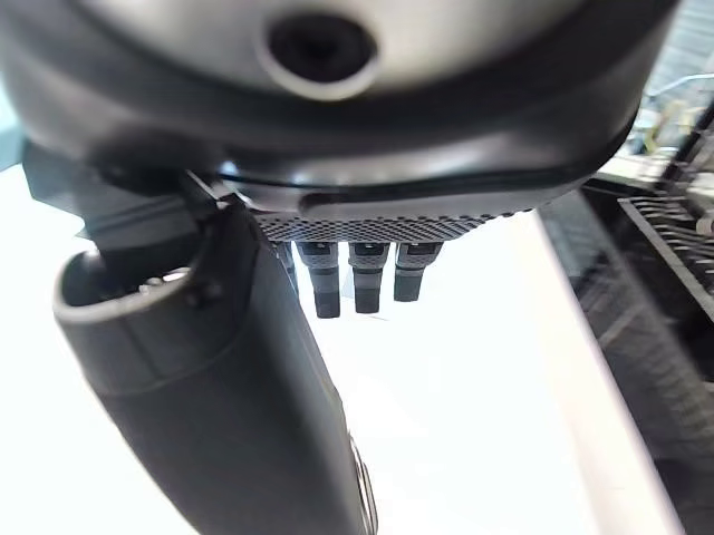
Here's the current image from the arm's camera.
Give me the range from the camera to the point at (330, 420).

2.9 inches.

How far away from the viewer does the point at (297, 486) sit?

2.6 inches.

Tell me the distance from the viewpoint to the point at (293, 88).

1.7 inches.

